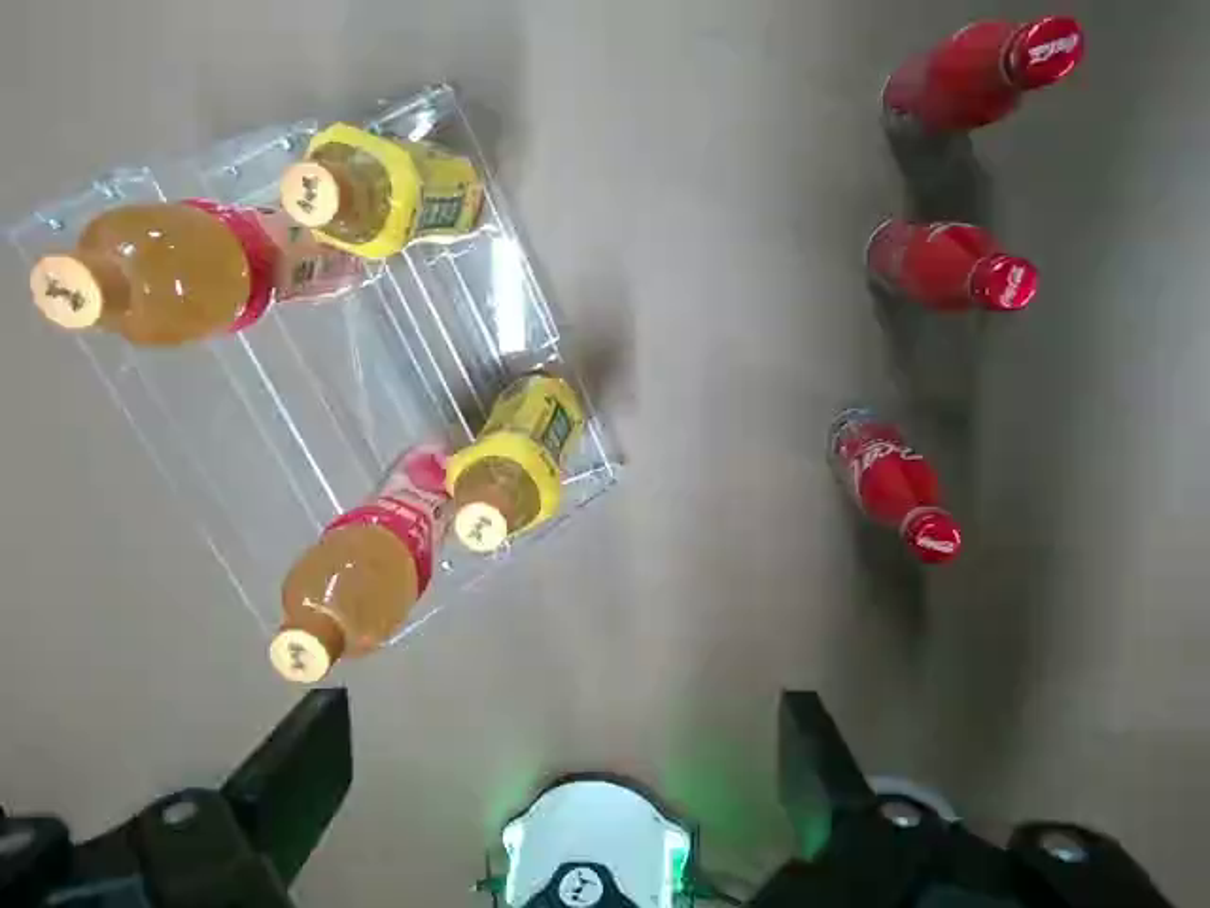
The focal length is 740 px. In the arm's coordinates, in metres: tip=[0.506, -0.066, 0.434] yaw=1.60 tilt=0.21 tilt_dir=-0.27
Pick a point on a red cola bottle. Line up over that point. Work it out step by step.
Red cola bottle: pixel (883, 473)
Going straight down, the gripper lands at: (642, 346)
Gap right in the picture ≈ 0.158 m
Gap up in the picture ≈ -0.061 m
Picture right, in the arm's axes = (cos(yaw), sin(yaw)) = (cos(1.60), sin(1.60)) = (-0.029, 1.000)
Picture up, in the arm's axes = (-sin(yaw), cos(yaw)) = (-1.000, -0.029)
Move = gap right * picture right + gap up * picture up = 0.158 * (-0.029, 1.000) + (-0.061) * (-1.000, -0.029) = (0.056, 0.160) m
Target = tip + move = (0.506, -0.066) + (0.056, 0.160) = (0.562, 0.094) m
Length of the move = sqrt(0.056^2 + 0.160^2) = 0.170 m
Already lined up (within 0.02 m)? 0.170 >= 0.02, so no
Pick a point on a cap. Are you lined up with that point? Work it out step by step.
Cap: pixel (1048, 46)
Going straight down, the gripper lands at: (642, 346)
Gap right in the picture ≈ 0.185 m
Gap up in the picture ≈ 0.167 m
Picture right, in the arm's axes = (cos(yaw), sin(yaw)) = (cos(1.60), sin(1.60)) = (-0.029, 1.000)
Picture up, in the arm's axes = (-sin(yaw), cos(yaw)) = (-1.000, -0.029)
Move = gap right * picture right + gap up * picture up = 0.185 * (-0.029, 1.000) + 0.167 * (-1.000, -0.029) = (-0.172, 0.180) m
Target = tip + move = (0.506, -0.066) + (-0.172, 0.180) = (0.334, 0.114) m
Length of the move = sqrt((-0.172)^2 + 0.180^2) = 0.249 m
Lined up (within 0.02 m)? 0.249 >= 0.02, so no
